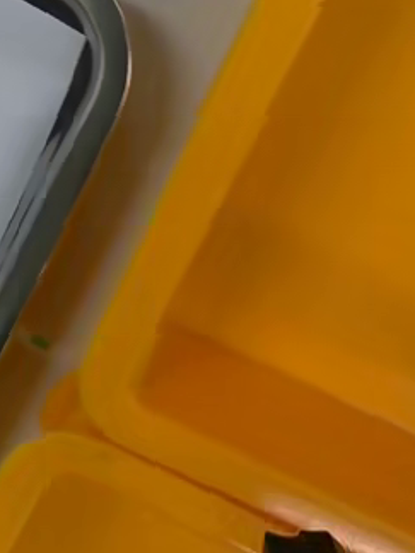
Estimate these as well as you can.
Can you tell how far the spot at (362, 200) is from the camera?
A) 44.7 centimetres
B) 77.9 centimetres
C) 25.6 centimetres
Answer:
C) 25.6 centimetres
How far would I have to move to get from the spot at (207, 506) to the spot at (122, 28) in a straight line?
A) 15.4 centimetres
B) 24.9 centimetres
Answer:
A) 15.4 centimetres
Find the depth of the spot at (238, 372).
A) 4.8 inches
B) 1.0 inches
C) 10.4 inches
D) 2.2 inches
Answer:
C) 10.4 inches
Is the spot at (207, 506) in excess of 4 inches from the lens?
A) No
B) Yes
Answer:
B) Yes
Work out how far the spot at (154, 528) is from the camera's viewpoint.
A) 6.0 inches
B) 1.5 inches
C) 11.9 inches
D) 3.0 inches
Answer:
C) 11.9 inches
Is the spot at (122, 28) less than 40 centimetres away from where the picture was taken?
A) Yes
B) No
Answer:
A) Yes
